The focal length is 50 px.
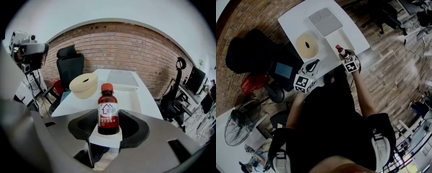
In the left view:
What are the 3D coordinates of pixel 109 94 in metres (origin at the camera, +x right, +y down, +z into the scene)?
(0.003, 0.020, 0.106)

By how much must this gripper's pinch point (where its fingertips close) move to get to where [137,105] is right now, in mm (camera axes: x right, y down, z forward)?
(138, 41, 98)

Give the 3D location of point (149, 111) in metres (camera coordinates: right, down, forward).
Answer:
(0.225, 0.145, 0.213)

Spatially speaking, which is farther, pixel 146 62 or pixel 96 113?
pixel 146 62

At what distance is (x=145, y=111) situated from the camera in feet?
0.718

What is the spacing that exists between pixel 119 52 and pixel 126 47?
12.5 cm

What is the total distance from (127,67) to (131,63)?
0.282 ft

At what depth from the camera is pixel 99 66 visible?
80.3 centimetres

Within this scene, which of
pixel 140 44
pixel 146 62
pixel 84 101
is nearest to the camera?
pixel 84 101

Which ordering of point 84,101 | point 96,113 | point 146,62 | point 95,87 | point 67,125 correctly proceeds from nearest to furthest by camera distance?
1. point 67,125
2. point 96,113
3. point 84,101
4. point 95,87
5. point 146,62

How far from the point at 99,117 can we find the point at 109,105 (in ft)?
0.101

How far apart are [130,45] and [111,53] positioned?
0.298m

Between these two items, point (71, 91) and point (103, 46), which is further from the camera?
point (103, 46)

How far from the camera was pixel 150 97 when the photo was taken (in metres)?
0.295

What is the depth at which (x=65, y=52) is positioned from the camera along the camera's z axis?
0.541m

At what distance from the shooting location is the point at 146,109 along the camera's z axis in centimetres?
22.5

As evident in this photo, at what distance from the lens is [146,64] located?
27.18 inches

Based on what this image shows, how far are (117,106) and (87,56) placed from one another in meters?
0.881

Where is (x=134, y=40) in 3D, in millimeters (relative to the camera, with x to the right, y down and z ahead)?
(368, -631, 532)

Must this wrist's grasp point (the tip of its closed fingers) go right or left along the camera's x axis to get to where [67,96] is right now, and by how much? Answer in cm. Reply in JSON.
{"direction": "left", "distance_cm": 28.0}

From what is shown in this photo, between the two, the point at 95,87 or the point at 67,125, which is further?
the point at 95,87

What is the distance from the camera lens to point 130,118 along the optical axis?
0.062 m

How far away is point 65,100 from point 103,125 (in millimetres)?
336

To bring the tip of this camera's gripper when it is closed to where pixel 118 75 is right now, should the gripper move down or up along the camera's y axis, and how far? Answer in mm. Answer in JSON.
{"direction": "up", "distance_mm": 124}

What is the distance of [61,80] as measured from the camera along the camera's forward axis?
2.331 feet

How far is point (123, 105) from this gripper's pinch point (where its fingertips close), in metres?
0.172

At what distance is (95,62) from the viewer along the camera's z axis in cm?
77.2
